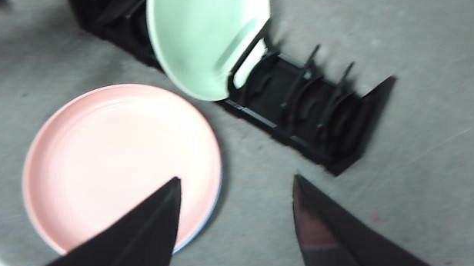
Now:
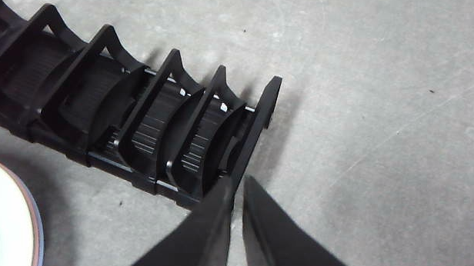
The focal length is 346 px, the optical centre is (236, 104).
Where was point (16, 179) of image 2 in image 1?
[199, 117]
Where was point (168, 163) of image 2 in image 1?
[320, 122]
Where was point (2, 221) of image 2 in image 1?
[181, 145]
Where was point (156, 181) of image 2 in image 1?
[290, 136]
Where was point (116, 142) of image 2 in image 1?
[284, 102]
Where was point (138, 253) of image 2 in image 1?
[274, 183]
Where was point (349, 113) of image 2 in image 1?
[429, 112]
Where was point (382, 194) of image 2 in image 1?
[449, 174]
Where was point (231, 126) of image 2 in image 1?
[344, 106]
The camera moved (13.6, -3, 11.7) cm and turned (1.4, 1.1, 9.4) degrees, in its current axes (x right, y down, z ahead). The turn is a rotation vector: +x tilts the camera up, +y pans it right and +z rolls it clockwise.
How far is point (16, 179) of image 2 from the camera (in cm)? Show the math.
Match in image 1: (199, 117)
Lens distortion: small
Without the rotation = (199, 117) rotated by (-1.4, -1.1, -9.4) degrees = (196, 132)
Shift in x = 196 - 16 = 180 px
Pixels from centre = 196 - 236 = -40 px
Depth = (focal length · move right - pixels from centre · move ahead) / shift = (346 · 13.6 - (-40) · 11.7) / 180 = (4705.6 - (-468)) / 180 = 5173.6 / 180 = 28.7 cm
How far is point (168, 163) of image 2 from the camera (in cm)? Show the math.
Match in image 1: (320, 122)
Lens distortion: small
Without the rotation = (320, 122) rotated by (-1.4, -1.1, -9.4) degrees = (316, 117)
Shift in x = 316 - 168 = 148 px
Pixels from centre = 316 - 236 = 80 px
Depth = (focal length · move right - pixels from centre · move ahead) / shift = (346 · 13.6 - 80 · 11.7) / 148 = (4705.6 - 936) / 148 = 3769.6 / 148 = 25.5 cm
